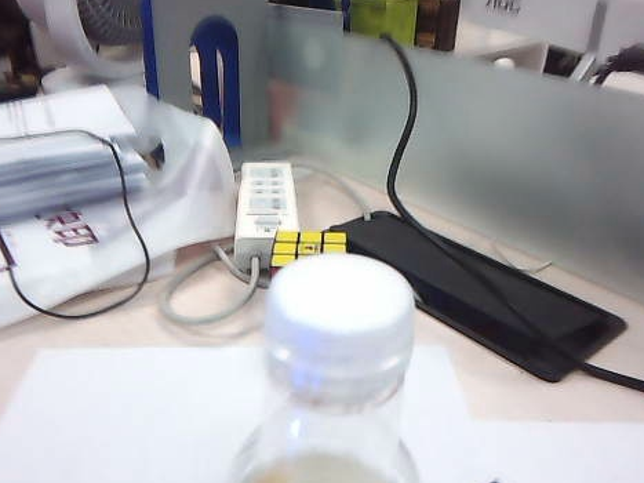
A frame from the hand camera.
pixel 361,300 camera distance = 16.3 cm
nearest pick (pixel 497,284, pixel 519,240) = Pixel 497,284
3D distance between pixel 430,171 and the white power strip at pixel 259,209 = 19.7 cm
the white power strip at pixel 259,209 camera range = 57.6 cm
proximity winner pixel 635,284 vs pixel 430,171 = Pixel 635,284
